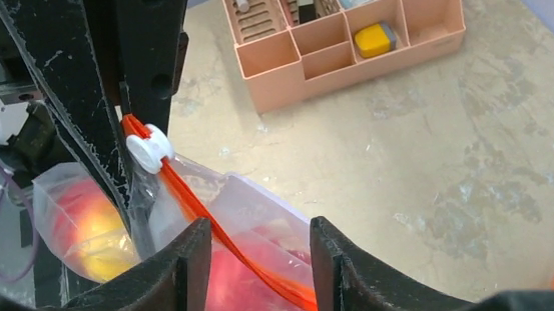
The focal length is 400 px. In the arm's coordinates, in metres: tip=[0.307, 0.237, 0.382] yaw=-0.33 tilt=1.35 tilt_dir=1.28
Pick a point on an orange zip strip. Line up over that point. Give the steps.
Orange zip strip: at (199, 209)
Where the gripper would land: (270, 240)
Offset right in the picture: about -0.022 m
Offset up in the picture: about 0.006 m
Picture right, in the arm's axes = (cos(yaw), sin(yaw)) = (cos(-0.33), sin(-0.33)) = (0.946, -0.324)
Picture up, in the arm's axes = (-sin(yaw), cos(yaw)) = (0.324, 0.946)
Move = offset right * picture right + offset up * picture up = -0.022 * (0.946, -0.324) + 0.006 * (0.324, 0.946) = (-0.019, 0.013) m
New position = tip + move = (0.307, 0.237) + (-0.019, 0.013) = (0.288, 0.250) m
Distance to move = sqrt((-0.019)^2 + 0.013^2) = 0.023 m
Lined up before moving (within 0.02 m)? 0.023 >= 0.02, so no
